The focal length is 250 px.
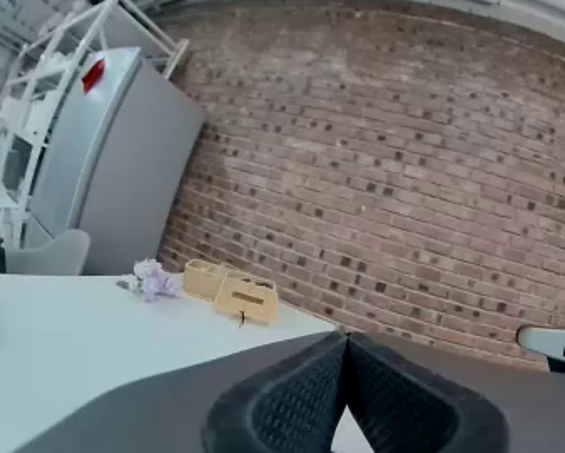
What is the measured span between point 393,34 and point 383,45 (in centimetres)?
10.8

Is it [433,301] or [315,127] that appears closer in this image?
[433,301]

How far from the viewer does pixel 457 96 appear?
0.93 meters

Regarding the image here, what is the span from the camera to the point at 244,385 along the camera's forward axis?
0.07 m

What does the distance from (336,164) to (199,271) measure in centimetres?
74.3

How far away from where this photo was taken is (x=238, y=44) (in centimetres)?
147.5

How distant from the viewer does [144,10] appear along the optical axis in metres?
1.94

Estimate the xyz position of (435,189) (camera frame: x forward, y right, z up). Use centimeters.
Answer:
(95.3, 65.6, 15.6)

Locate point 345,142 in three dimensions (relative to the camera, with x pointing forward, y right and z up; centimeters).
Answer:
(113.1, 28.8, 39.9)

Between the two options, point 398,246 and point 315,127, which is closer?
point 398,246

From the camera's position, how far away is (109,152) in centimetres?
98.7

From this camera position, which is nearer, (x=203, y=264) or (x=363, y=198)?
(x=203, y=264)

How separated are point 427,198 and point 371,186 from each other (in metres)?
0.25

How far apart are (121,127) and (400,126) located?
1236 millimetres

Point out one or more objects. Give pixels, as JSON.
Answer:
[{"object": "white table", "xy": [39, 335]}]

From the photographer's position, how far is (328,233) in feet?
3.69

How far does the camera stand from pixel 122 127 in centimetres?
99.5

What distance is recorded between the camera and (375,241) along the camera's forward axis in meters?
1.04
